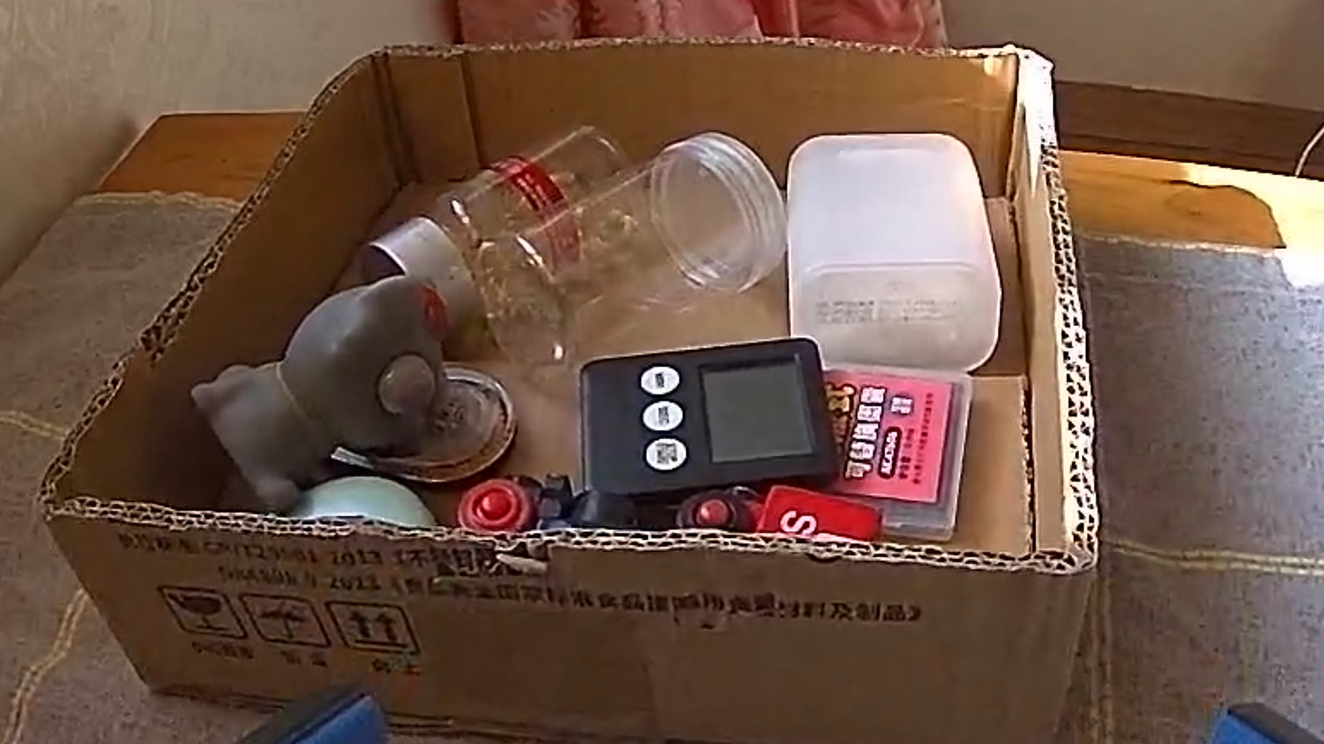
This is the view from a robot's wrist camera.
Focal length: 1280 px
Can you tell me if the cardboard box at pixel column 571, row 635 is right or left of the white plastic container at pixel column 889, row 249 in this shot? left
On the screen, to get to the white plastic container at pixel column 889, row 249, which vertical direction does the red card pack need to take? up
Which direction, right or left, gets the red card pack over to the cardboard box at pixel column 571, row 635? left
